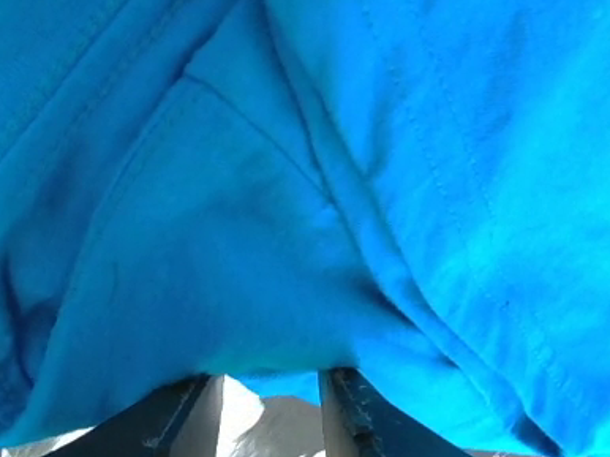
In the direction the gripper is pointing, how far off is the blue cloth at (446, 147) in centimeters? Number only.
Answer: 3.1
Determine if the blue cloth is positioned left of the end effector.
Answer: No.
